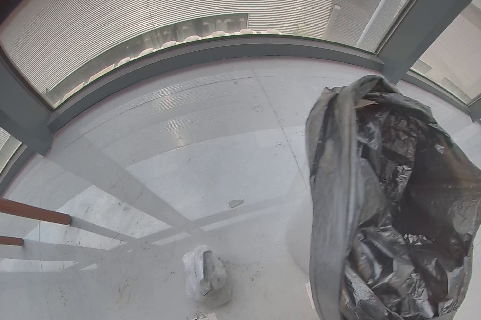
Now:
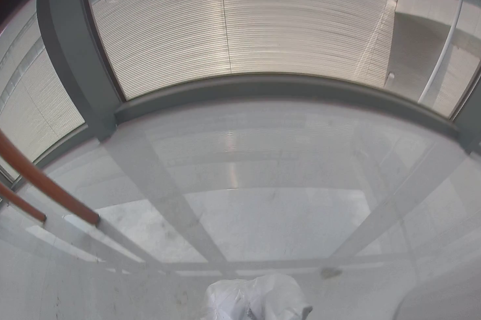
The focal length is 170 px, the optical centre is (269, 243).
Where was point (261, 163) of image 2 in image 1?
[179, 135]
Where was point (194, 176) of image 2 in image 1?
[131, 160]
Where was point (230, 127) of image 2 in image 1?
[150, 109]
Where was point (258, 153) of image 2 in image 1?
[175, 127]
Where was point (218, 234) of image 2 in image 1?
[159, 197]
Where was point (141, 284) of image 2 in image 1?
[119, 248]
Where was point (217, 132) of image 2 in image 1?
[141, 116]
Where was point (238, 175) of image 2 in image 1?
[163, 149]
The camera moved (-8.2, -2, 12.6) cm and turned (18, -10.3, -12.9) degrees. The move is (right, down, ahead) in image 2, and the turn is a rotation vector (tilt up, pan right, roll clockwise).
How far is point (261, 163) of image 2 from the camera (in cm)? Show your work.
In image 1: (179, 135)
Lens distortion: too large to triangulate
Depth by eye ≈ 30.7 cm
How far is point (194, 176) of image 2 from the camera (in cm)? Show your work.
In image 1: (131, 160)
Lens distortion: too large to triangulate
Depth by eye ≈ 29.5 cm
